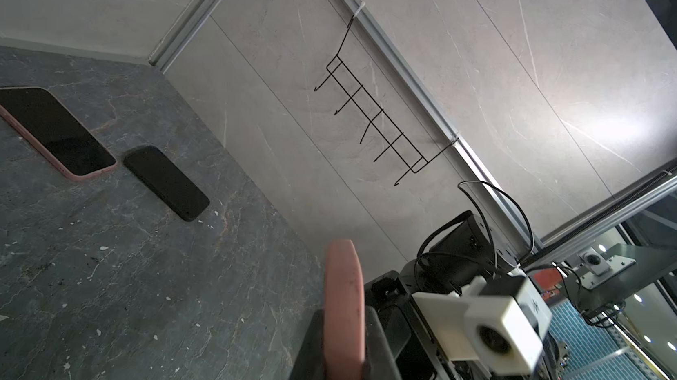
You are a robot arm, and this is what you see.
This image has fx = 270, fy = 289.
- How wide does the hand have to open to take the black phone at <150, 165>?
- Best guess: 2.7 in.
- Could you work out the distance between the black phone at <150, 165> and the pink-edged phone at <31, 109>?
- Best guess: 6.3 in.
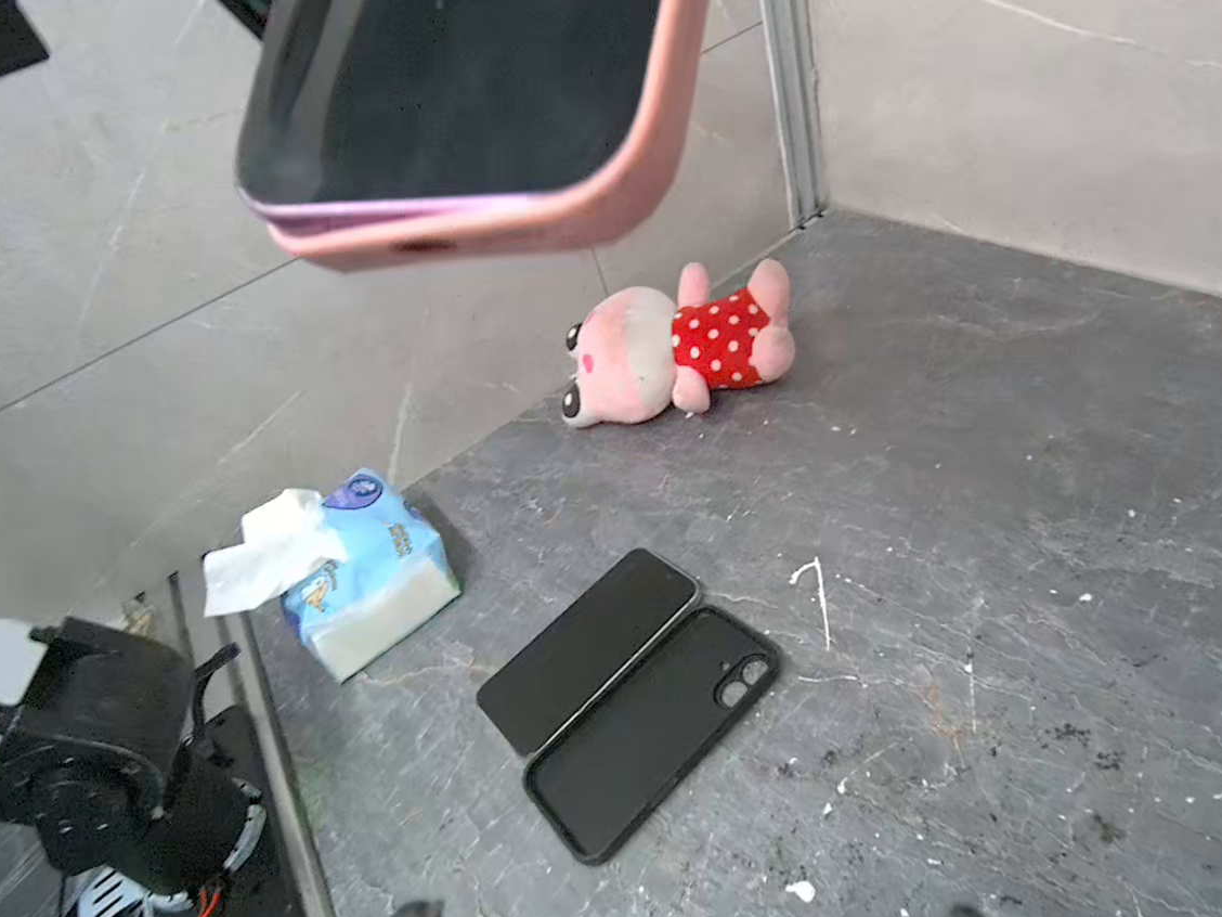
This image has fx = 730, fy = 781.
- Could you work out the distance between the black case at <622, 757> and the tissue pack at <362, 604>?
- Best guess: 8.4 in.
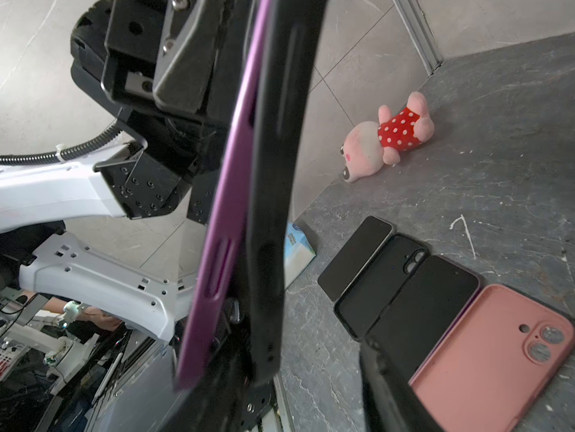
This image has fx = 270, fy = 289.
- Could you work out the distance between the pink case at <479, 382> and the dark phone case at <358, 307>?
- Best guess: 6.2 in.
